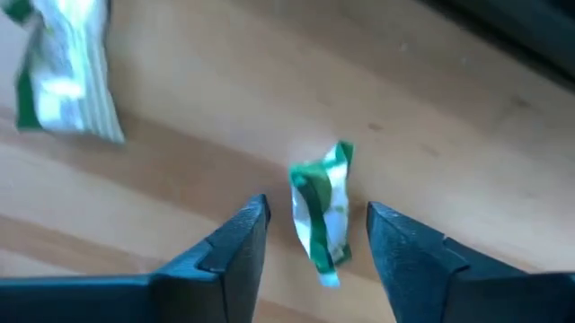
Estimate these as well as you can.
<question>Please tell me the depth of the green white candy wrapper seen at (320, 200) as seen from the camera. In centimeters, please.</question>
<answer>9.3 cm</answer>
